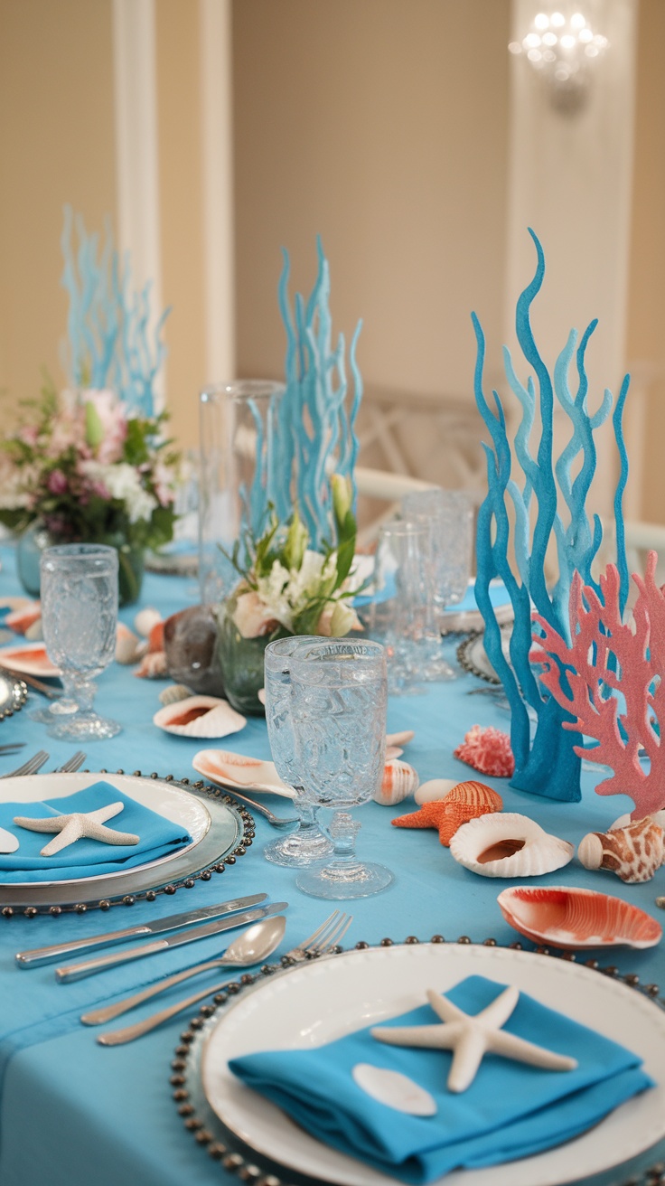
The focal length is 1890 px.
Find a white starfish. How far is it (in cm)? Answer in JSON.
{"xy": [473, 1038], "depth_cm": 93.3}
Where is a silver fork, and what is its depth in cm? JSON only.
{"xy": [155, 1019], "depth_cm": 100.0}
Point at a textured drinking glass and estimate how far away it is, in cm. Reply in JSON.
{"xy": [339, 752], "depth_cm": 114.6}
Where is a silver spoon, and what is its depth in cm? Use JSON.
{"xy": [232, 955], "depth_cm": 106.3}
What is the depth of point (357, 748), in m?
1.148
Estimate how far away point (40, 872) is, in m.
1.153
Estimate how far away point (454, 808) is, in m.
1.267
